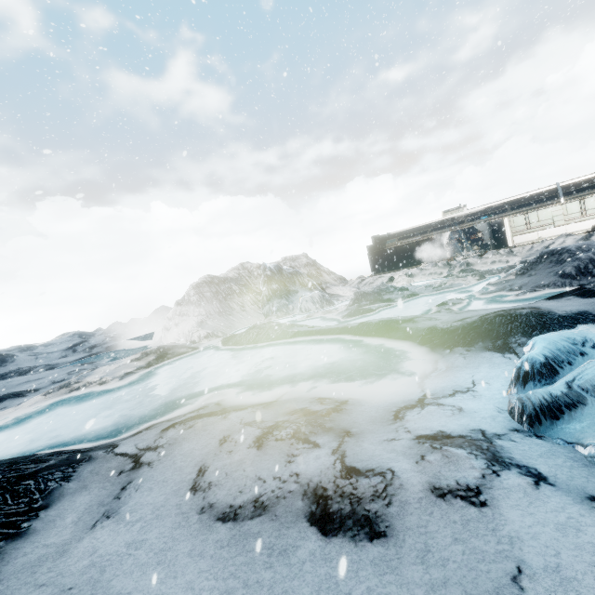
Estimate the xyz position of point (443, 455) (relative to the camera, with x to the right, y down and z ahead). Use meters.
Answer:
(1.83, 1.97, 3.71)

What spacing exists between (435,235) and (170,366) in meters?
28.3

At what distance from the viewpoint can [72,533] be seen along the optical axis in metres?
4.37

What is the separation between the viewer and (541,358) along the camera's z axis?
5.06 meters

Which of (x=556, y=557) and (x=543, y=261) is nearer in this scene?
(x=556, y=557)

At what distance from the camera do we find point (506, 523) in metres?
2.71

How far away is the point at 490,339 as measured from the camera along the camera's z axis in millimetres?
7551

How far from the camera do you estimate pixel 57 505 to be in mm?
5113

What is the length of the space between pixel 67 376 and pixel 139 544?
65.2 ft

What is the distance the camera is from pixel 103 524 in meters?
4.32

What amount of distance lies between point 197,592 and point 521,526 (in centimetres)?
314

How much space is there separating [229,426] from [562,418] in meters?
5.60

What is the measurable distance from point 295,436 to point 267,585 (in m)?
2.26

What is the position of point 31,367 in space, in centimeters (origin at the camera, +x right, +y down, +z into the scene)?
(-2483, 654, 2773)

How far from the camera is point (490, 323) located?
8.06 m

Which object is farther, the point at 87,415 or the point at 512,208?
the point at 512,208

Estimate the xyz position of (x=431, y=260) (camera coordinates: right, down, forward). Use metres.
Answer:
(14.32, -3.92, 31.72)

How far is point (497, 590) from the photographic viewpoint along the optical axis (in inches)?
89.2

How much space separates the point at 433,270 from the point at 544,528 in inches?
1094

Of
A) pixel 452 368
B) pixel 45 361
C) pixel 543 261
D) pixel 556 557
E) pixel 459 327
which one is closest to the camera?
pixel 556 557

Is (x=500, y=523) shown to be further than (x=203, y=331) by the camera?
No

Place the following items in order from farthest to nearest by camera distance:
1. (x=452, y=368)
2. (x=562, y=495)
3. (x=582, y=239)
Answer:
(x=582, y=239), (x=452, y=368), (x=562, y=495)

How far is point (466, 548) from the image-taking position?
8.60 feet
